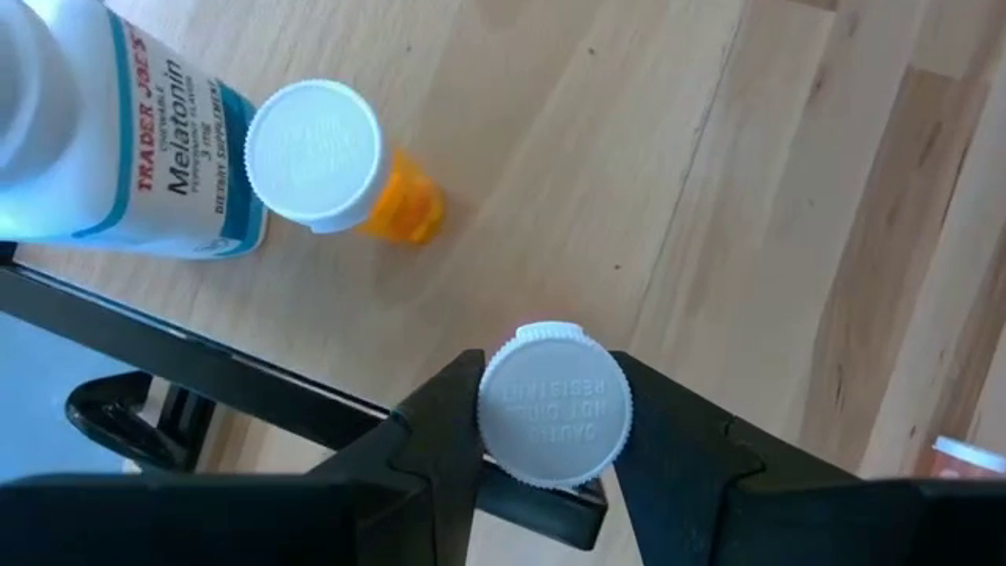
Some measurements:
Query: Ignore everything else; how wide is the white-capped bottle at <554, 404>?
Result: 0.026 meters.
